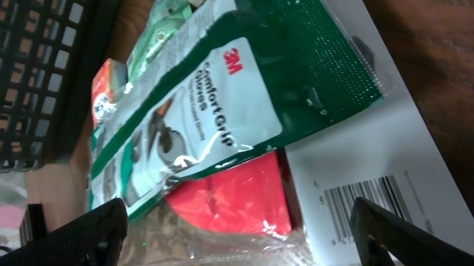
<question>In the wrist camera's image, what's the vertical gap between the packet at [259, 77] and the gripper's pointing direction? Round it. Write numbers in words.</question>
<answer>up two inches</answer>
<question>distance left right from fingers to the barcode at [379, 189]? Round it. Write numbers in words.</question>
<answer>right three inches</answer>
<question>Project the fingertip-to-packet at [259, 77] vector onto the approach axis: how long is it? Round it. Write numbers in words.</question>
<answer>two inches</answer>
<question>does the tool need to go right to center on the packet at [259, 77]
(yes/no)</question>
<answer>yes</answer>
